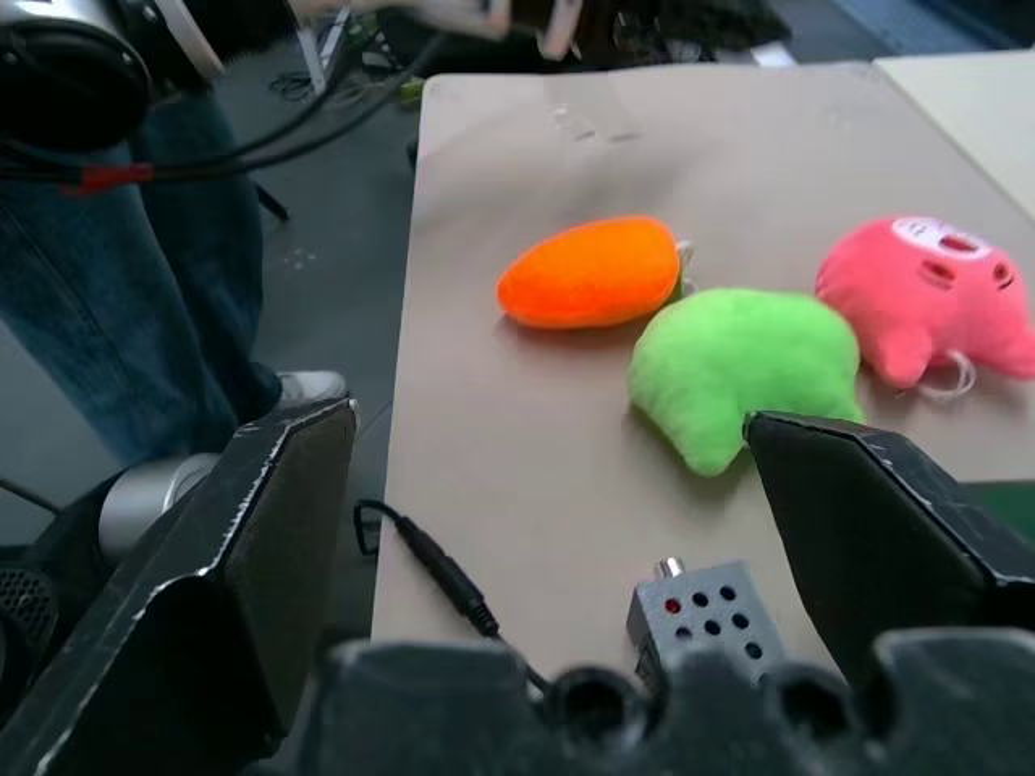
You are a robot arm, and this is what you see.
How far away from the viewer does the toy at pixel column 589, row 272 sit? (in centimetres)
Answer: Around 31.4 cm
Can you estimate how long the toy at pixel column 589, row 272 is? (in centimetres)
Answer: Around 9.4 cm
